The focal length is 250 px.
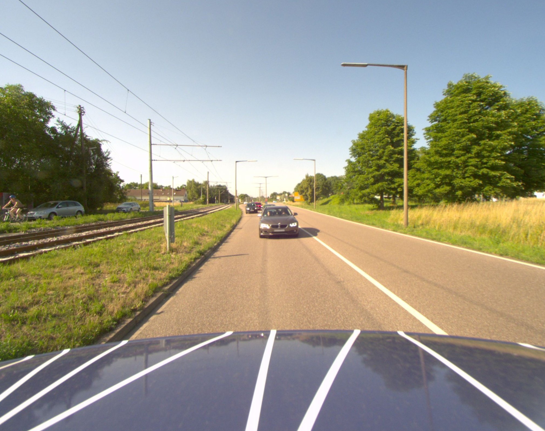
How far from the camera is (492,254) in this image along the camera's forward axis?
7022mm

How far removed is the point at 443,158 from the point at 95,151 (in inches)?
1370

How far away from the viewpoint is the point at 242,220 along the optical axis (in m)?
24.4

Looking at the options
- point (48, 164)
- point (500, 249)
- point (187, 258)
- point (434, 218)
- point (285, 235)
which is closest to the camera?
point (187, 258)

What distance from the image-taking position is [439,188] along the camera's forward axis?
2162cm

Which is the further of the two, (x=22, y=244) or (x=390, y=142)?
(x=390, y=142)

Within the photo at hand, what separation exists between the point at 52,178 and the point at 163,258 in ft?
85.1

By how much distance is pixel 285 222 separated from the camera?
11.2m

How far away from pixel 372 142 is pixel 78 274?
27.7 metres

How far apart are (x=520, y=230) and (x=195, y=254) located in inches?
419

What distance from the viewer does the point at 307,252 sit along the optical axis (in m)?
8.38

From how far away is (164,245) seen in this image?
6.88m

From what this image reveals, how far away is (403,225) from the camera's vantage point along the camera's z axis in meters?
13.9

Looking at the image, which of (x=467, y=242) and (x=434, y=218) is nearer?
(x=467, y=242)

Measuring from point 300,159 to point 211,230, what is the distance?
3289cm

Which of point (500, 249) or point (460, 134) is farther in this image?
point (460, 134)

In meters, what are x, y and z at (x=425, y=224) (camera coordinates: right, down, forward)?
(8.48, 0.51, 13.71)

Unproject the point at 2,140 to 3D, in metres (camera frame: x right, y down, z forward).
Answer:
(-23.82, -6.59, 21.75)

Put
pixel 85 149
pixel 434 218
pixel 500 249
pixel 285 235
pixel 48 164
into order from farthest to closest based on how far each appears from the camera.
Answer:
pixel 85 149
pixel 48 164
pixel 434 218
pixel 285 235
pixel 500 249

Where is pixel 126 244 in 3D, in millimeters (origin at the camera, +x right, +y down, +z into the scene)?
(-4277, 829, 7310)

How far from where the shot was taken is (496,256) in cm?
681

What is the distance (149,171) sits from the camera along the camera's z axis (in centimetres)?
2621

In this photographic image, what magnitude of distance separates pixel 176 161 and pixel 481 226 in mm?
25911
